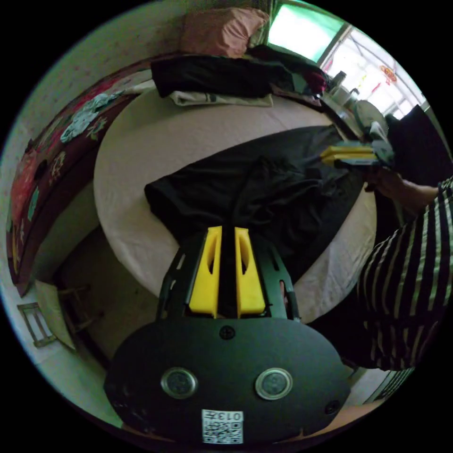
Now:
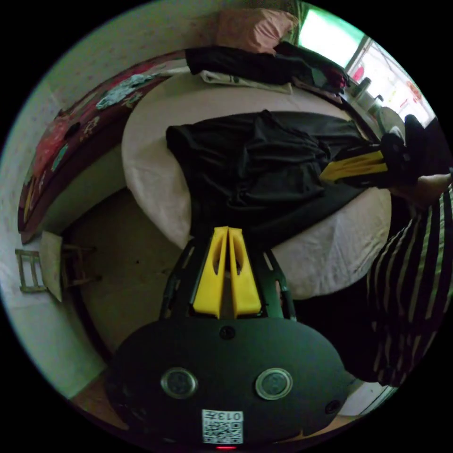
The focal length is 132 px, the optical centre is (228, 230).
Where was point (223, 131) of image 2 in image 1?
[212, 180]
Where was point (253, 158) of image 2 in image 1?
[250, 213]
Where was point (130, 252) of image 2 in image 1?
[125, 285]
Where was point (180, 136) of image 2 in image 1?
[163, 198]
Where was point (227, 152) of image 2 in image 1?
[222, 210]
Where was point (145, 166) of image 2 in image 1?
[133, 238]
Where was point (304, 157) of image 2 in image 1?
[299, 197]
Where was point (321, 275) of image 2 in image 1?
[320, 302]
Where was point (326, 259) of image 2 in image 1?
[323, 289]
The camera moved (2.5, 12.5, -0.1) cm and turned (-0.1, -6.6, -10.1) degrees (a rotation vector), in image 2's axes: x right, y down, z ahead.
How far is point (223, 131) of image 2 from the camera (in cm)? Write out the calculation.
Same point in image 1: (212, 180)
Lens distortion: too large to triangulate
Depth ≈ 25.5 cm
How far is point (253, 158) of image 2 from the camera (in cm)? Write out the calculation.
Same point in image 1: (250, 213)
Lens distortion: too large to triangulate
Depth ≈ 24.4 cm
